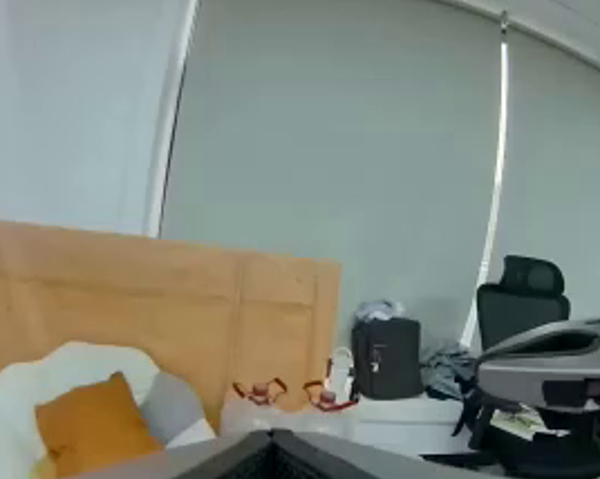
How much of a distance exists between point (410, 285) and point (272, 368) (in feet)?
2.721

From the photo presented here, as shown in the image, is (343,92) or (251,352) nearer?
(251,352)

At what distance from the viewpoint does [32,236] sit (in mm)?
1206

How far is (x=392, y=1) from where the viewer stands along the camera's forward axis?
167.8cm

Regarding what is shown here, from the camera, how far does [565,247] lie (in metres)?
1.855

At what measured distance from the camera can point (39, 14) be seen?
125.3 cm

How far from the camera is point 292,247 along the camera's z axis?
63.06 inches

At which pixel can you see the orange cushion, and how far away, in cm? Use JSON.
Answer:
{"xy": [95, 424], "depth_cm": 85.9}

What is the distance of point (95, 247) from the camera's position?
4.096ft

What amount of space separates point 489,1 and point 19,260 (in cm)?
283.2

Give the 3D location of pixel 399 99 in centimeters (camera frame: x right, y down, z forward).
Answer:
(51.5, -72.0, 167.9)

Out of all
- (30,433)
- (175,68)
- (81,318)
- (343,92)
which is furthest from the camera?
(343,92)

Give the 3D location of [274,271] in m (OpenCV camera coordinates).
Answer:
(-0.103, 0.131, 1.358)

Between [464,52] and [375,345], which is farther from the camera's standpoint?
[464,52]

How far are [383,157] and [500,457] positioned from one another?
146.4 centimetres

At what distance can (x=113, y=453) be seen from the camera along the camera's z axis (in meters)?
0.778

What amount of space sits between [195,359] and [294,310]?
46.1cm

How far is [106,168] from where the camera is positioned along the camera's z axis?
131.1cm
